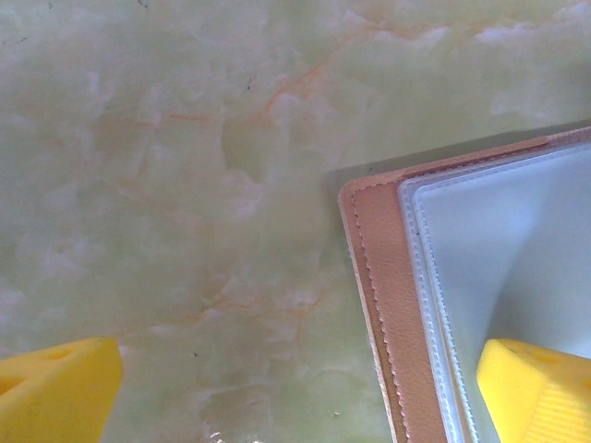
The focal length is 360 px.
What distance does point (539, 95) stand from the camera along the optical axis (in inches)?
4.16

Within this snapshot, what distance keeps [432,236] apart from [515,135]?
0.041 meters

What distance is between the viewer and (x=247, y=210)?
107 mm

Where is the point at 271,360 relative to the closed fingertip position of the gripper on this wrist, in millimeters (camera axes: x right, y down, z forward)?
(-8, 10, 9)

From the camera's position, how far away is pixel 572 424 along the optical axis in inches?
2.52

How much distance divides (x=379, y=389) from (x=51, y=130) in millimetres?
125

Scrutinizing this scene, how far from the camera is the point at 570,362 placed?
7.5cm

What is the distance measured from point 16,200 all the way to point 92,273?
0.033 meters

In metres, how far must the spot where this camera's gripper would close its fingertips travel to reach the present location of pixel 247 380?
0.024

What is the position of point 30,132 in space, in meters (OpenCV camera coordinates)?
(-0.082, -0.027, 0.110)

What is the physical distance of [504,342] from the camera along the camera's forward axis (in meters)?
0.086

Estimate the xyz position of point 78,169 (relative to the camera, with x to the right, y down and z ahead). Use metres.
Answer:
(-0.066, -0.016, 0.109)

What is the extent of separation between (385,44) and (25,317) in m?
0.135

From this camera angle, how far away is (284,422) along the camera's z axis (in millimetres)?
103

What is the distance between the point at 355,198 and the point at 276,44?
53 millimetres

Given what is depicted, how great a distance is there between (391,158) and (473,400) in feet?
0.226

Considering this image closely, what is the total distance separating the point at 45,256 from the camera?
10.8 cm

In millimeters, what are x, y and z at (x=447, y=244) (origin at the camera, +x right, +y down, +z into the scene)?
(41, 6, 97)

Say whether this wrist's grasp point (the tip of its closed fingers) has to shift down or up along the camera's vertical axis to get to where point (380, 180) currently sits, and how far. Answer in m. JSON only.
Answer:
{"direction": "up", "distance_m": 0.042}

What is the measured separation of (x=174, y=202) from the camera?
10.8 cm

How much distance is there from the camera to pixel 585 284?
3.60 inches

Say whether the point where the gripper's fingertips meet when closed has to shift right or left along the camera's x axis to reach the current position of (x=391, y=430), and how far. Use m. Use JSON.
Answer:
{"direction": "right", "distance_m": 0.026}
